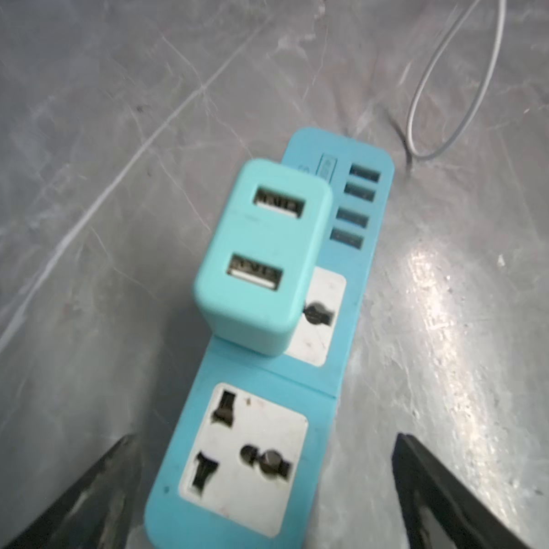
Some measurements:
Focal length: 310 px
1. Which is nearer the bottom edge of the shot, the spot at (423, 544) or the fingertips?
the spot at (423, 544)
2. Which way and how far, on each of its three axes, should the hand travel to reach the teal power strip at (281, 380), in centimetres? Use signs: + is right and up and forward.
[+0.2, +1.7, +1.0]
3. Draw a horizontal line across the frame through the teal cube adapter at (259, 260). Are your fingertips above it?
no
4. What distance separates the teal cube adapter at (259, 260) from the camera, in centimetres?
8.0
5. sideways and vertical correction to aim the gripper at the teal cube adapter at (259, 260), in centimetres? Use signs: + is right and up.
[-0.4, +5.5]
